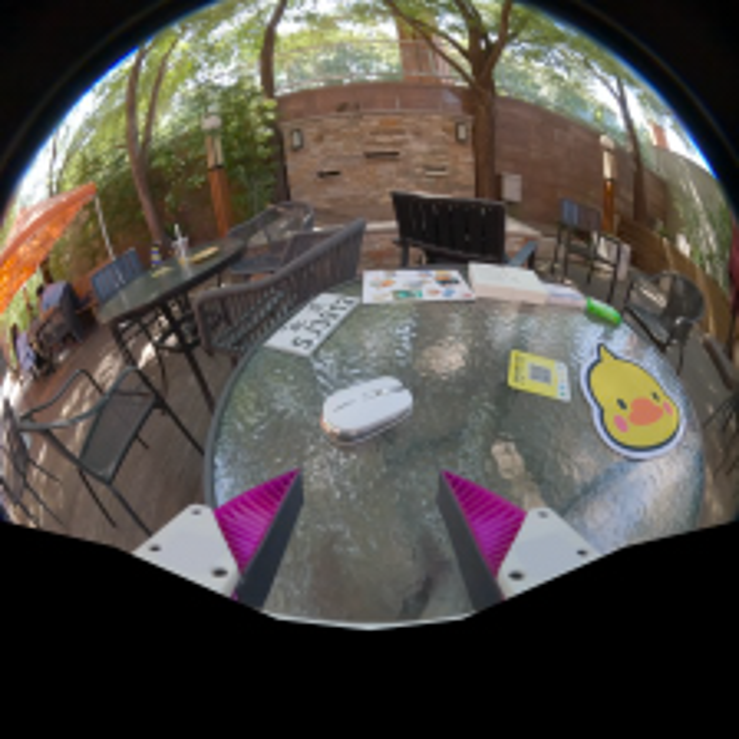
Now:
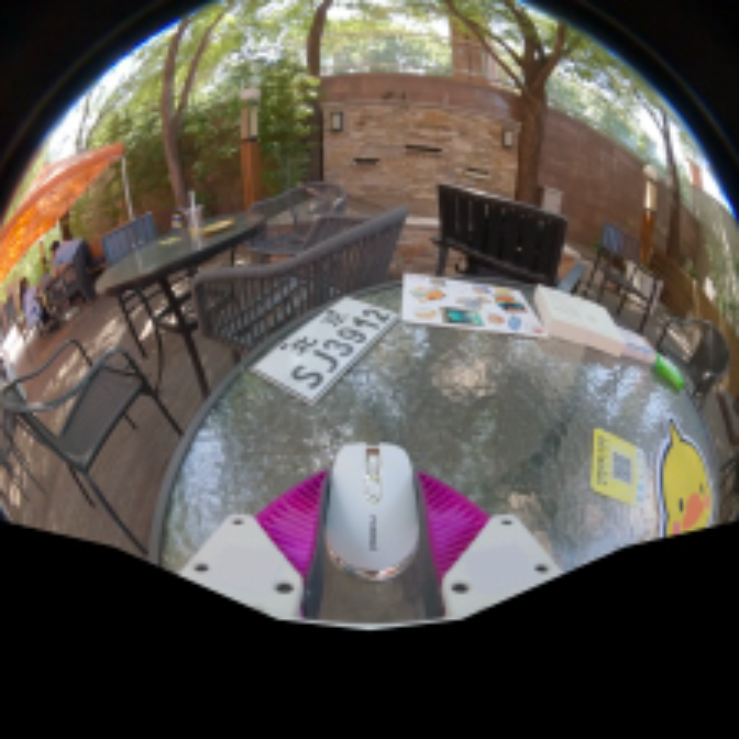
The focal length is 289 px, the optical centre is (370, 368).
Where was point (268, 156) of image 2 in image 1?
[235, 181]
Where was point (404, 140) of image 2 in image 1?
[362, 149]
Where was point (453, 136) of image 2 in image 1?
[409, 139]
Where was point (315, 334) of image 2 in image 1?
[304, 317]
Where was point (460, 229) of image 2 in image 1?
[415, 228]
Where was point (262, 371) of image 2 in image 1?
[272, 344]
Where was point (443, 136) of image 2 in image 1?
[399, 140]
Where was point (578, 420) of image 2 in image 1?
[497, 346]
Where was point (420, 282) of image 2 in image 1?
[376, 275]
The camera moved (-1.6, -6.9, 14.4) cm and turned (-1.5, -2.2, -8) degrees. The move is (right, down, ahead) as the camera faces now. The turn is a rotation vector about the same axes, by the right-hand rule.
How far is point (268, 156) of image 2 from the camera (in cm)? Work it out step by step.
In image 1: (235, 181)
Lens distortion: too large to triangulate
Depth by eye ≈ 250.2 cm
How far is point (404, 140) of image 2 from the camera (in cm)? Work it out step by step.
In image 1: (362, 149)
Lens distortion: too large to triangulate
Depth by eye ≈ 280.4 cm
